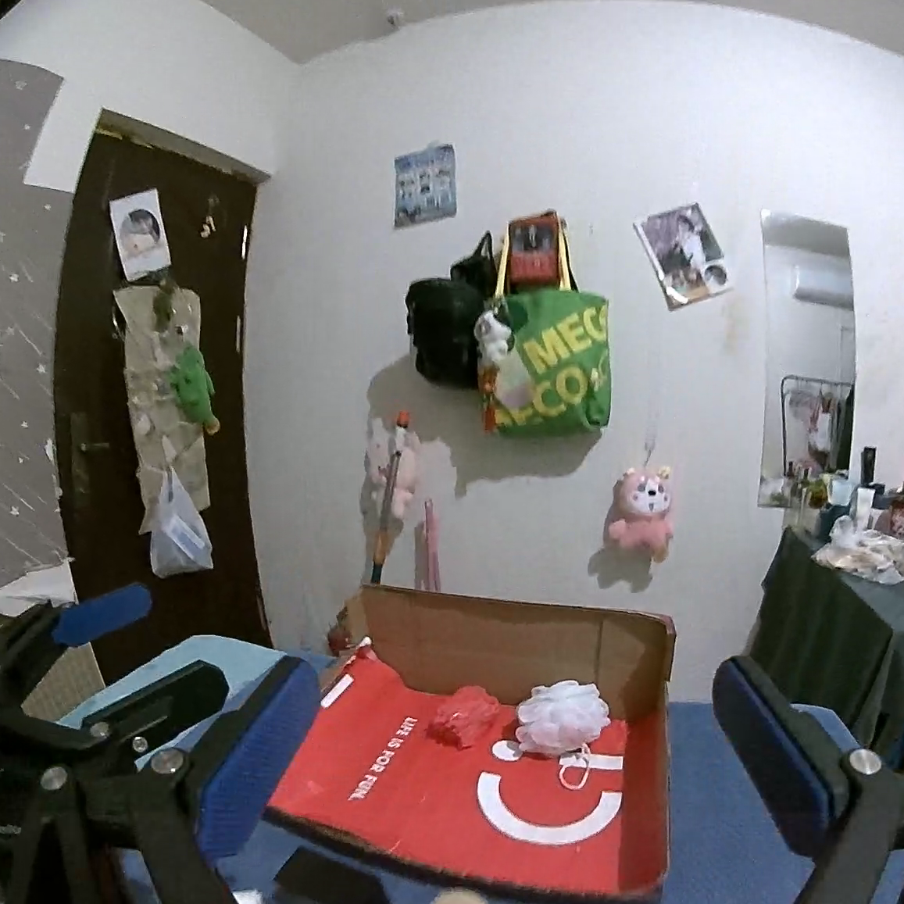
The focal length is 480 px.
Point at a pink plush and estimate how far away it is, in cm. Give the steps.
Location: (644, 500)
Edges: (639, 470), (639, 548)
Apparent span = 548 - 470 = 78 px
Physical span: about 20.7 cm
Distance = focal length * physical span / apparent span = 480 * 20.7 / 78 = 127.4 cm
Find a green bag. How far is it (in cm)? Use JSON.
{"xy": [553, 384], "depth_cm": 113.0}
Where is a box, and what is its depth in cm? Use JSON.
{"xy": [480, 814], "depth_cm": 36.9}
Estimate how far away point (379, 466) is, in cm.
138.8
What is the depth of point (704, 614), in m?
1.352
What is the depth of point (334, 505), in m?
1.541
